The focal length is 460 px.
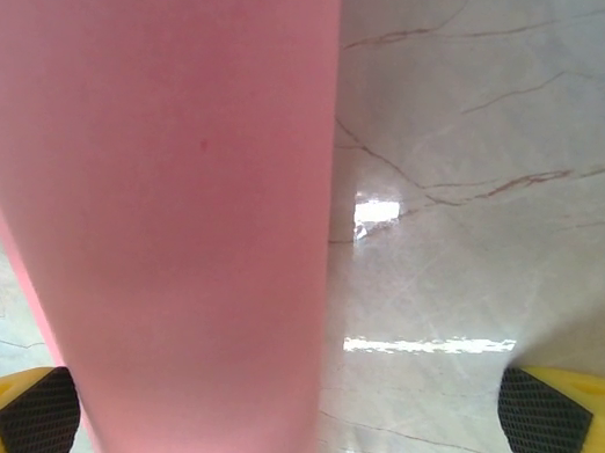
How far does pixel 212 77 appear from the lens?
6.8 centimetres

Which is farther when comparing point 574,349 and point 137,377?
point 137,377

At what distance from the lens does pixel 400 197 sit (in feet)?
0.248

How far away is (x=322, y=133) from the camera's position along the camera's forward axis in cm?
7.2

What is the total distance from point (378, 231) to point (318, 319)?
26mm

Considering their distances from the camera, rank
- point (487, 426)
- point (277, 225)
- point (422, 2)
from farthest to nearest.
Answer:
point (487, 426)
point (277, 225)
point (422, 2)

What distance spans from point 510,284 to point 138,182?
6.8 centimetres

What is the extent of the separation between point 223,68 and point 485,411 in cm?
8.7

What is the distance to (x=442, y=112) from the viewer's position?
66 millimetres

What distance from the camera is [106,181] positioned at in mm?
82

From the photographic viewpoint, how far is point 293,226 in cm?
8.2

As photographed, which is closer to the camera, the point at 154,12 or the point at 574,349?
the point at 154,12

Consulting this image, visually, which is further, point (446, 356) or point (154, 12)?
point (446, 356)

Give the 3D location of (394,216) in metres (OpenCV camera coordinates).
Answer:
(0.015, -0.002, 0.078)

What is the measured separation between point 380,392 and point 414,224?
0.150 feet

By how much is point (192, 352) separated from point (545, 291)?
71mm

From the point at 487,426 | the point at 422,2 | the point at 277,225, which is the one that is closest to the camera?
the point at 422,2

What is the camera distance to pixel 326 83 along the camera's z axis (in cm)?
6.8

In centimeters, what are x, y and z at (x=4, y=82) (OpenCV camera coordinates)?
(-5.3, -2.6, 7.8)

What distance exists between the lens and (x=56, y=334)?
117 mm

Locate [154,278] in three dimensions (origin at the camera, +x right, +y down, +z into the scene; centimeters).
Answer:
(-3.0, 1.1, 9.1)

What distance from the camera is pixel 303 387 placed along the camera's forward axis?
0.351 ft
